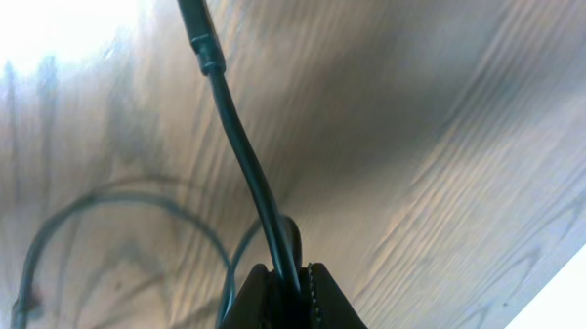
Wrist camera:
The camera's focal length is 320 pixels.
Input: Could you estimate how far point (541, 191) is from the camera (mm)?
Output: Point (541, 191) lies at roughly 334 mm from the camera.
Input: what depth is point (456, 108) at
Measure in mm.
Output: The distance from the camera to point (456, 108) is 241 mm.
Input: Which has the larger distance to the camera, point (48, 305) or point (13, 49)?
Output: For point (48, 305) versus point (13, 49), the deeper object is point (48, 305).
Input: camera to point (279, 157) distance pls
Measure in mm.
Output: The camera sees point (279, 157) at a depth of 219 mm.
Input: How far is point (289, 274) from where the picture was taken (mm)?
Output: The range from the camera to point (289, 274) is 81 mm.
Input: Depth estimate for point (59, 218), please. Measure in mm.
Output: From the lens, point (59, 218) is about 196 mm away.
